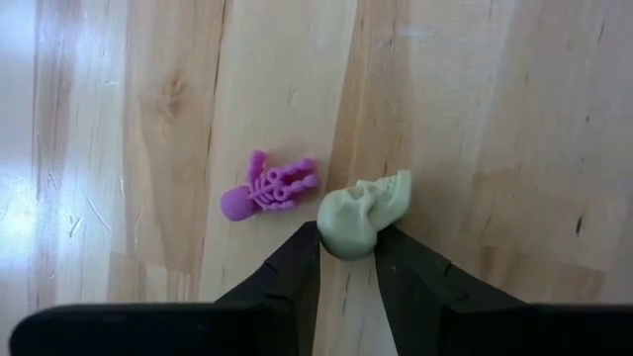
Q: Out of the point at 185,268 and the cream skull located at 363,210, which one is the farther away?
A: point at 185,268
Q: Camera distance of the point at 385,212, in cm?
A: 9.2
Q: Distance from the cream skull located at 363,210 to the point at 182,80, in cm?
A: 8.3
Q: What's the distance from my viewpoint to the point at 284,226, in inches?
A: 4.6
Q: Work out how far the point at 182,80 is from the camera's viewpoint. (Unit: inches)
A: 4.7
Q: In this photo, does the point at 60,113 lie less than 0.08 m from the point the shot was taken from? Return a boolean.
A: false
